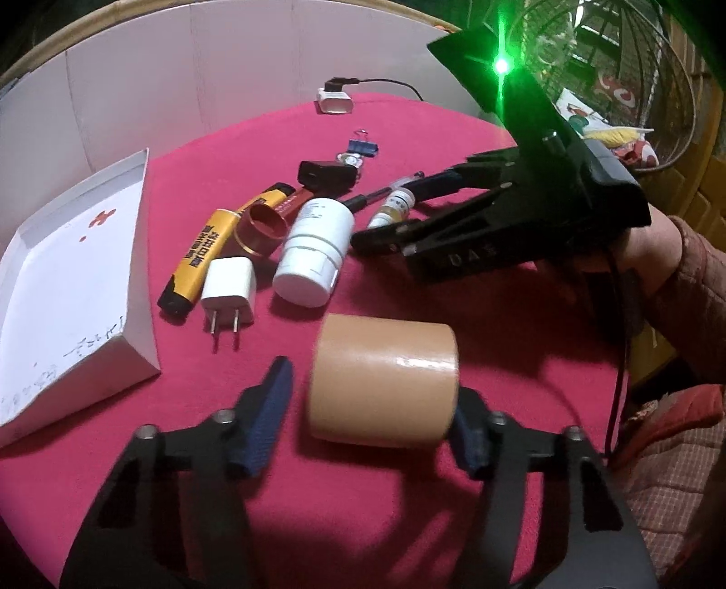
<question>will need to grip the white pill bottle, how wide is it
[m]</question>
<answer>0.033</answer>
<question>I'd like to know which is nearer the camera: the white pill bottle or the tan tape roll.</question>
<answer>tan tape roll</answer>
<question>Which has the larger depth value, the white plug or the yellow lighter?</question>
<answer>yellow lighter</answer>
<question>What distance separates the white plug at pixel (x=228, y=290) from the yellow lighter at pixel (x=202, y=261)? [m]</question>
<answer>0.043</answer>
